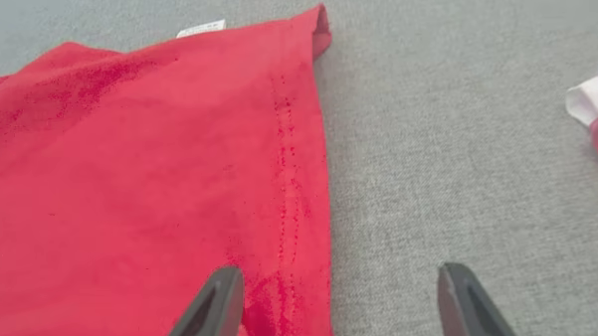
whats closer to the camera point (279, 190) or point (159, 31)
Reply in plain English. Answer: Point (279, 190) is nearer.
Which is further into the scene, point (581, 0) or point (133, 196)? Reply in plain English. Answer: My answer is point (581, 0).
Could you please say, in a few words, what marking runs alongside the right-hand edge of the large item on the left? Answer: Lines of stitching
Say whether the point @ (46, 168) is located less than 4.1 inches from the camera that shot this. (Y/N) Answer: N.
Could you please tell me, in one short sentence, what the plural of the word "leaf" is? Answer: The plural of "leaf" is "leaves".
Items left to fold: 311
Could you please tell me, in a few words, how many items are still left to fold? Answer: 311 items
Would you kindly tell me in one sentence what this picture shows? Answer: A piece of red fabric lies on a grey surface, with two dark gripper tips at the bottom and part of a white and reddish item at the right edge.
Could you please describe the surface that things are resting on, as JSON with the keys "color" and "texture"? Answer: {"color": "grey", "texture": "finely speckled"}
